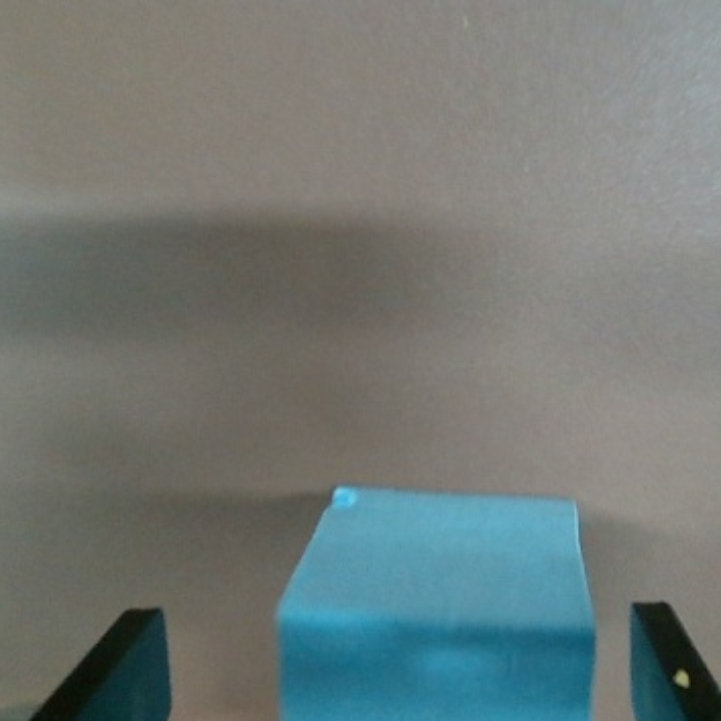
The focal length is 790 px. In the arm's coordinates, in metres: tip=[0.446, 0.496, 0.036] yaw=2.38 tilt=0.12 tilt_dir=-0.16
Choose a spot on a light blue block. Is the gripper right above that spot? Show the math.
Light blue block: pixel (430, 652)
Spot straight below the gripper: (401, 615)
Error right in the image ≈ 0.008 m
Error up in the image ≈ 0.005 m (as if seen from straight overhead; perspective puts the point's pixel below the landing spot)
Image right, in the arm's axes = (cos(yaw), sin(yaw)) = (cos(2.38), sin(2.38)) = (-0.724, 0.690)
Image up, in the arm's axes = (-sin(yaw), cos(yaw)) = (-0.690, -0.724)
Move = error right · image right + error up · image up = 0.008 · (-0.724, 0.690) + 0.005 · (-0.690, -0.724) = (-0.009, 0.002) m
Target = tip + move = (0.446, 0.496) + (-0.009, 0.002) = (0.437, 0.498) m
Distance to move = √((-0.009)² + 0.002²) = 0.009 m
Lined up (within 0.02 m)? 0.009 < 0.02, so yes
